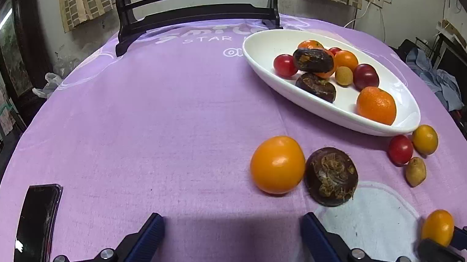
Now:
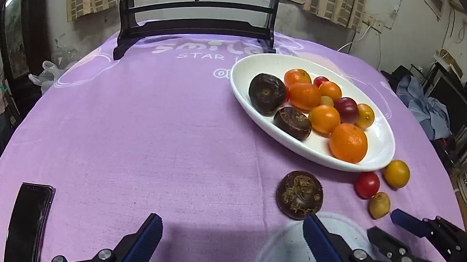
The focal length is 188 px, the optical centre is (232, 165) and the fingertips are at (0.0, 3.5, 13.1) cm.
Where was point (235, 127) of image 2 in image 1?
[256, 100]
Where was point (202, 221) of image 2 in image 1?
[232, 200]
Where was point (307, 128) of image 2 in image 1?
[333, 92]
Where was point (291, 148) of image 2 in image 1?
[319, 114]
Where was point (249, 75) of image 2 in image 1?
[262, 49]
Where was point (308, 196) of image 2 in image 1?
[340, 173]
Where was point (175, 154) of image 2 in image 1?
[195, 132]
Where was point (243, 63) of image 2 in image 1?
[253, 38]
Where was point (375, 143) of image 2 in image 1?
[401, 108]
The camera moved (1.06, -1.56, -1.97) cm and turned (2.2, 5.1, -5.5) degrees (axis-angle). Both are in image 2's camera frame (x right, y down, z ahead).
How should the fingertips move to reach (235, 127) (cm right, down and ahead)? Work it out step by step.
In image 1: (256, 100)
Lens distortion: too large to triangulate
Depth by eye ≈ 20.6 cm
Right of the camera ≈ 0.4 cm
Down from the camera ≈ -4.3 cm
From the fingertips = (right, down, depth) - fingertips = (0.4, -4.3, 20.6) - (0.0, 3.5, 13.1) = (0.4, -7.8, 7.5) cm
Between the fingers? no
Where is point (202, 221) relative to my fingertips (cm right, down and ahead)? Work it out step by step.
In image 1: (232, 200)
Lens distortion: too large to triangulate
Depth by eye ≈ 14.3 cm
Right of the camera ≈ -2.4 cm
Down from the camera ≈ 4.4 cm
From the fingertips = (right, down, depth) - fingertips = (-2.4, 4.4, 14.3) - (0.0, 3.5, 13.1) = (-2.4, 0.9, 1.2) cm
Between the fingers? maybe
